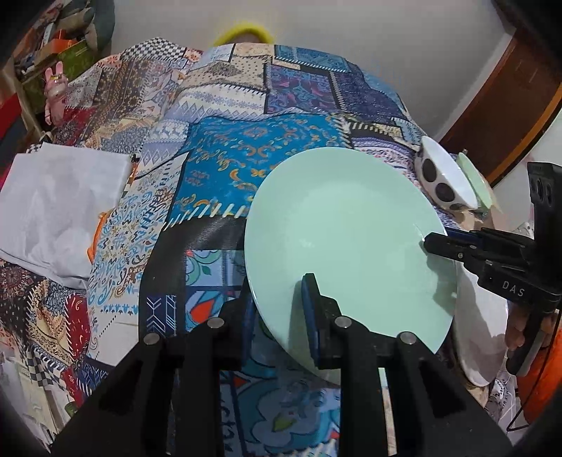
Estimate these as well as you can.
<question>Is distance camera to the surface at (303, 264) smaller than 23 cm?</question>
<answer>yes</answer>
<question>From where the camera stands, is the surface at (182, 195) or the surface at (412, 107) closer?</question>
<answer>the surface at (182, 195)</answer>
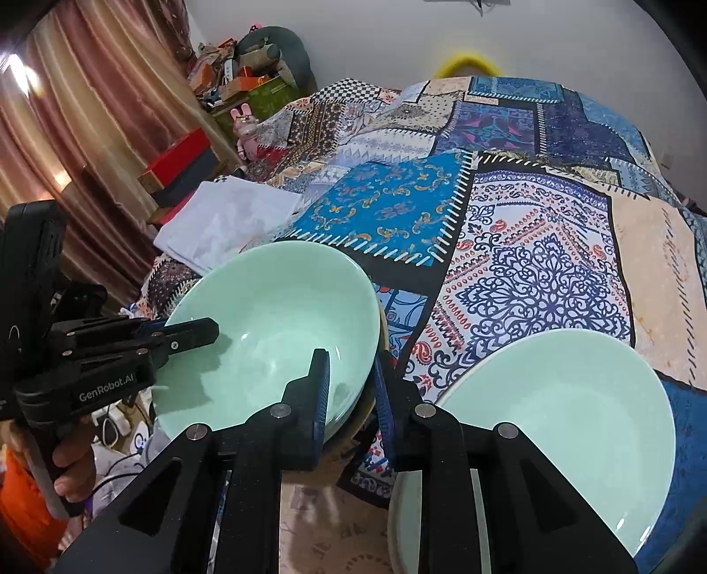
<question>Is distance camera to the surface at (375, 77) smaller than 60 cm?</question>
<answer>no</answer>
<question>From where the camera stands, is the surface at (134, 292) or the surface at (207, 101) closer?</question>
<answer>the surface at (207, 101)</answer>
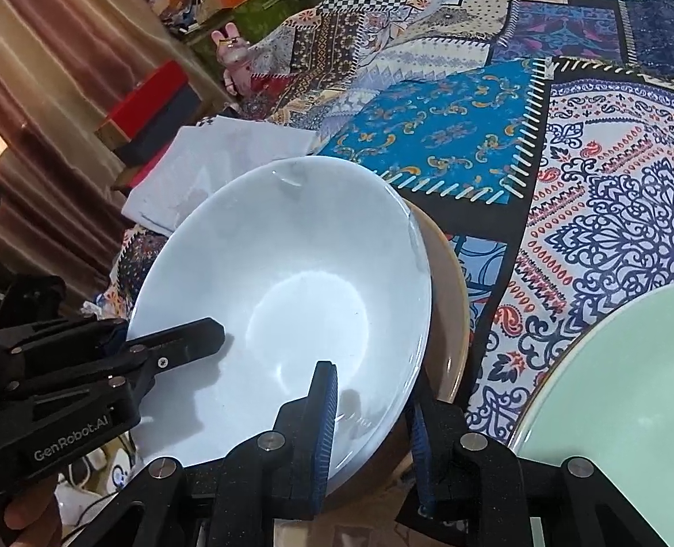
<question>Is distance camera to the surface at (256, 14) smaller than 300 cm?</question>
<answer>yes</answer>
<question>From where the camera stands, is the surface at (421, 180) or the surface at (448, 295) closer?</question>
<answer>the surface at (448, 295)</answer>
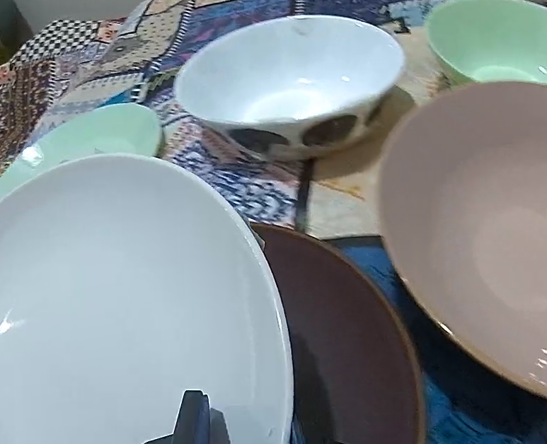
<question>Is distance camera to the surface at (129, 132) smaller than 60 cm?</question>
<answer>yes</answer>
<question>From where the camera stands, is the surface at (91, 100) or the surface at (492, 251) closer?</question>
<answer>the surface at (492, 251)</answer>
